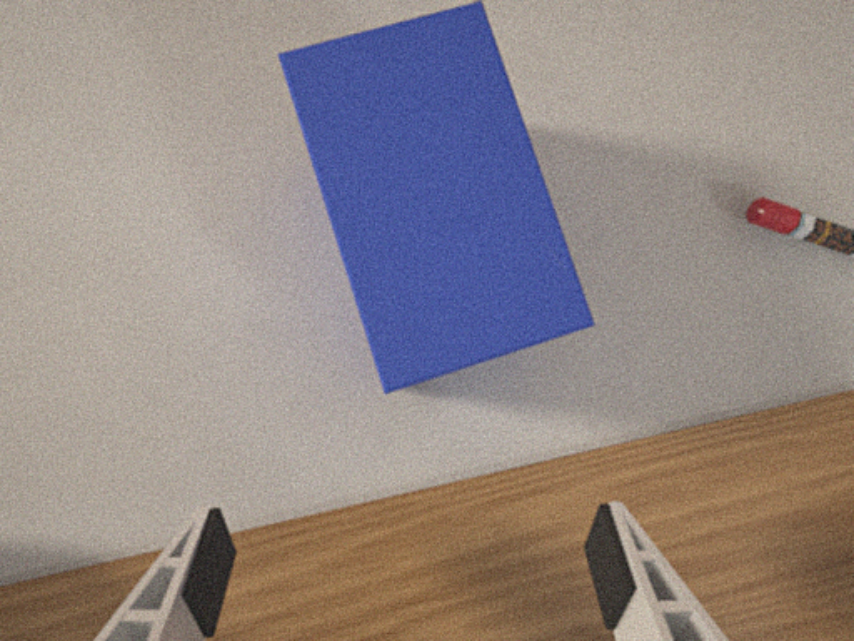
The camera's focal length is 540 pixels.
<question>Robot, how far are your fingertips from the block, in mm? Format: JSON</question>
<answer>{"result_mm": 70}</answer>
<question>How much left-right adjustment before the fingers are lined up with point <10, 391>, in mm? Format: JSON Count right as positive.</question>
<answer>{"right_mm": -109}</answer>
<question>Approach-axis distance from fingertips to point <394, 259>, please. [mm] Format: JSON</question>
<answer>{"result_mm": 26}</answer>
<question>How far to go forward till I'm level with point <10, 391>, in mm? Format: JSON</question>
<answer>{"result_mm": 42}</answer>
<question>How far is point <135, 100> from the end effector fingertips, in mm? Format: JSON</question>
<answer>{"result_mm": 141}</answer>
